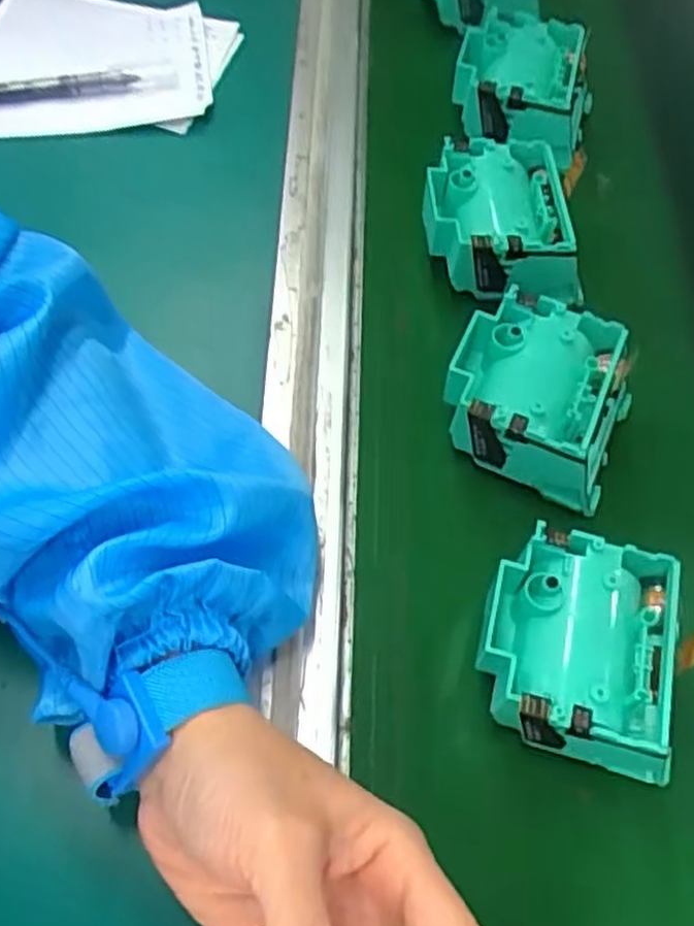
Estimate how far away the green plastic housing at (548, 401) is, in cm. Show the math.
Edges: (564, 303), (506, 479)
Physical size ≈ 8.1 cm
Apparent size = √((564 − 506)² + (479 − 303)²) = 185 px
Focal length ≈ 790 px
Depth = focal length × physical size / apparent size = 790 × 8.1 / 185 = 34.6 cm
